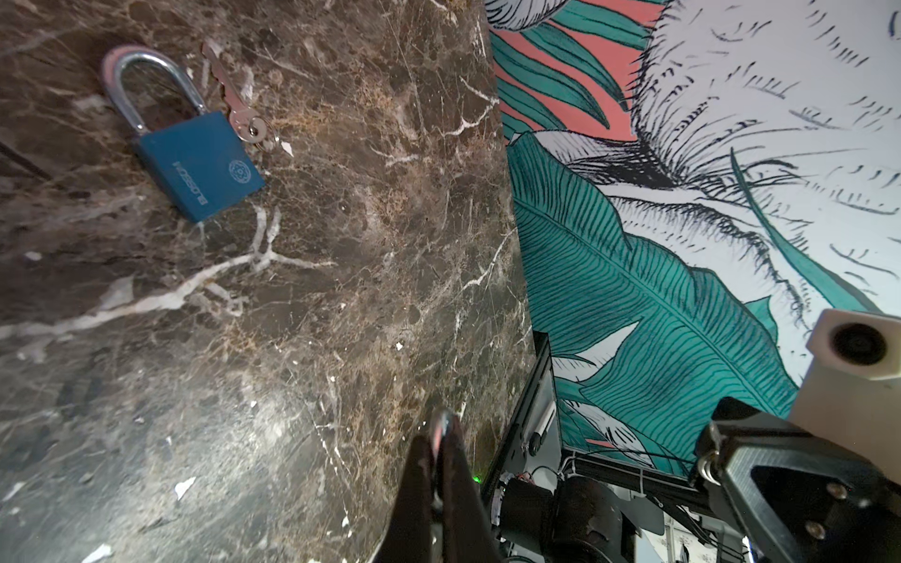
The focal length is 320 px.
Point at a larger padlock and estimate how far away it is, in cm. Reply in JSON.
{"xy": [195, 159], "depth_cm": 13.4}
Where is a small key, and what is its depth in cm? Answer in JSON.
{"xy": [245, 120], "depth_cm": 16.2}
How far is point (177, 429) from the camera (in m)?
0.14
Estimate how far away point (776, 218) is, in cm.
40.8
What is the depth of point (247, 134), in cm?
16.3
